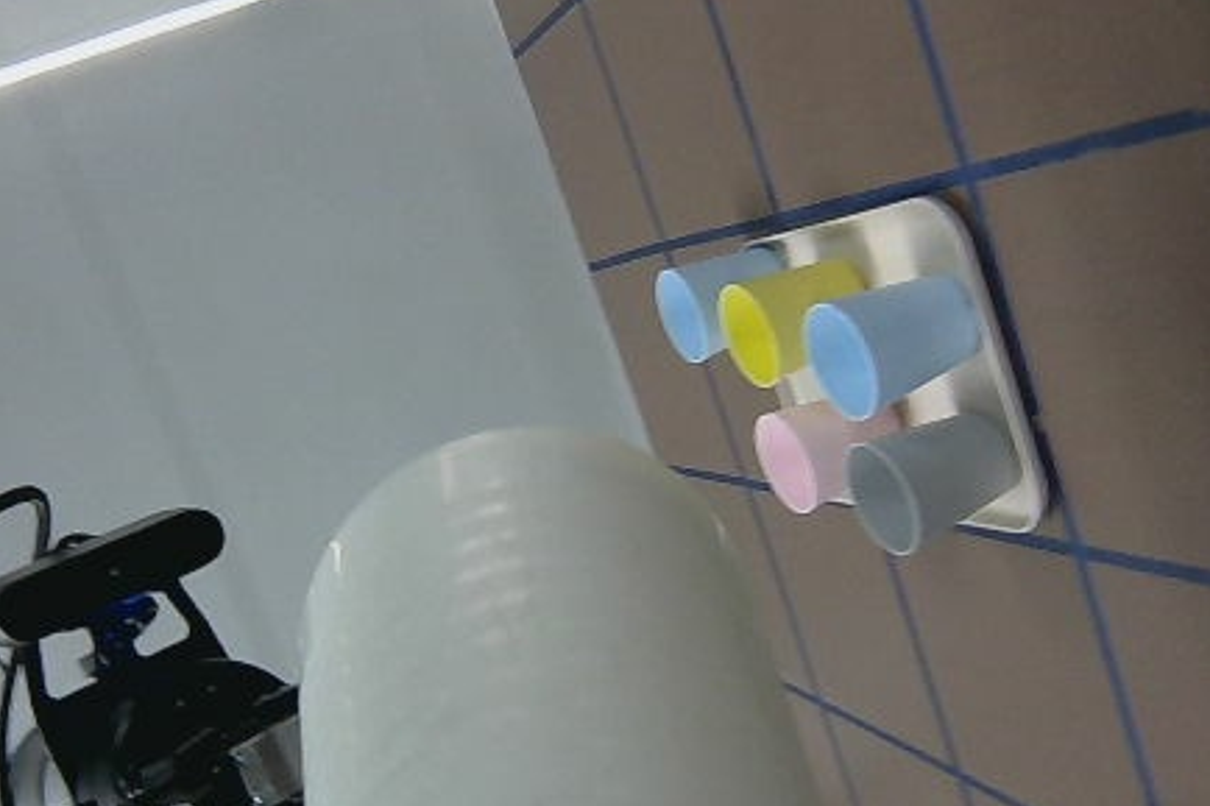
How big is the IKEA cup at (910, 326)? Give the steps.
True size ≈ 10.1 cm
Endpoints: (817, 373), (969, 297)
Size in pixels = √((969 − 817)² + (373 − 297)²) = 170 px
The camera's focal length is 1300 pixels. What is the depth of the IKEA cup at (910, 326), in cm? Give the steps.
Distance = focal length × true size ÷ size in pixels = 1300 × 10.1 ÷ 170 = 77.2 cm
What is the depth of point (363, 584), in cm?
17.3
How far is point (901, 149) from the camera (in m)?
0.796
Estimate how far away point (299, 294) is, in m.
2.363
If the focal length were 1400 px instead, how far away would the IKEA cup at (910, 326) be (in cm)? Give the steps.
Distance = focal length × true size ÷ size in pixels = 1400 × 10.1 ÷ 170 = 83.2 cm
